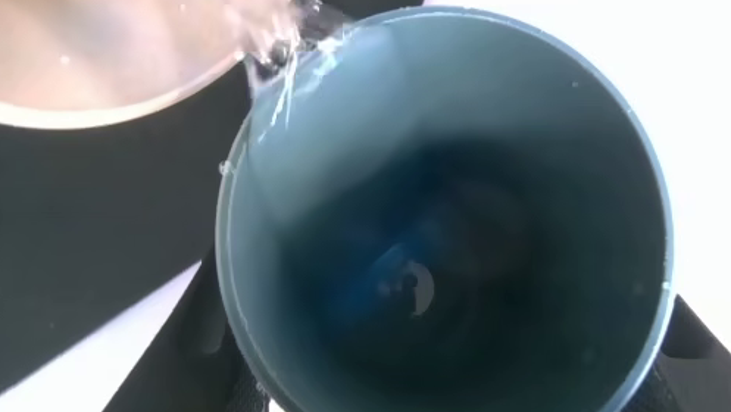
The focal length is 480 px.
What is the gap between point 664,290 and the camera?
6.7 cm

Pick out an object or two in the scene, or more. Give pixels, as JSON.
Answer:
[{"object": "teal cup", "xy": [449, 252]}, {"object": "cream cup", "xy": [66, 31]}]

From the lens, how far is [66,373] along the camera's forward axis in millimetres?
325

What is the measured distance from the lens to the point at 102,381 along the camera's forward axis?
0.346 m

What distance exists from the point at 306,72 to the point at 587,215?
58mm

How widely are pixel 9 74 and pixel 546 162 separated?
96 mm

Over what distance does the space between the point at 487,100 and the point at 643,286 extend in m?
0.043

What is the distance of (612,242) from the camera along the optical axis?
0.271 feet

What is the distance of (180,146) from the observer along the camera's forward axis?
272 mm

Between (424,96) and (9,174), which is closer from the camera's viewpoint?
(424,96)

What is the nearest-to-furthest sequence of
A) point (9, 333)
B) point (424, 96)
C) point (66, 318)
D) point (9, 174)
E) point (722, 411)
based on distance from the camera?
point (722, 411) → point (424, 96) → point (9, 174) → point (9, 333) → point (66, 318)

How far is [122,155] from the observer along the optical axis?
24.4cm

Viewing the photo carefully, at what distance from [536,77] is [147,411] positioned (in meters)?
0.081

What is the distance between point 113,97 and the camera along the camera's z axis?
89 mm

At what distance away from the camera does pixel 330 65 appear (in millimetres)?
77

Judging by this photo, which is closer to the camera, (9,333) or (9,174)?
(9,174)

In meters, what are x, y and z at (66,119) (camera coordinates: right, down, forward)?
(-0.049, -0.014, 0.081)

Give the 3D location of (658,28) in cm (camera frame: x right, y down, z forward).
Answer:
(23.9, -14.5, 38.3)
